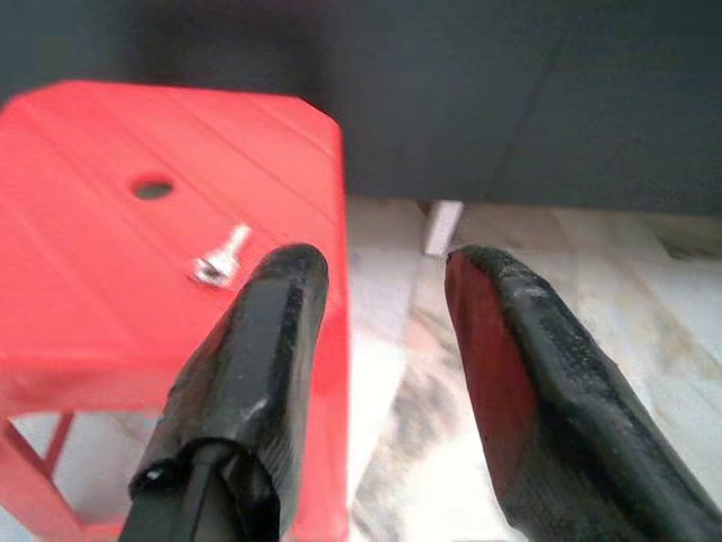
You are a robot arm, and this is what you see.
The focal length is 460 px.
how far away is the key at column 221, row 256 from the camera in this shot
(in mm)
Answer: 256 millimeters.
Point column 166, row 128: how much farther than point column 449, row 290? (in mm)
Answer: 246 millimeters.
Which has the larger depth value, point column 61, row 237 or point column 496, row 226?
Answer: Point column 496, row 226.
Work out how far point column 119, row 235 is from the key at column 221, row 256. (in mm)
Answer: 65 millimeters.
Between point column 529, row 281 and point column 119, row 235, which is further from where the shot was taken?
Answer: Point column 119, row 235.
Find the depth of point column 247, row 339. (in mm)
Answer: 62 millimeters.
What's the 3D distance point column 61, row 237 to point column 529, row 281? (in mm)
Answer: 274 millimeters.
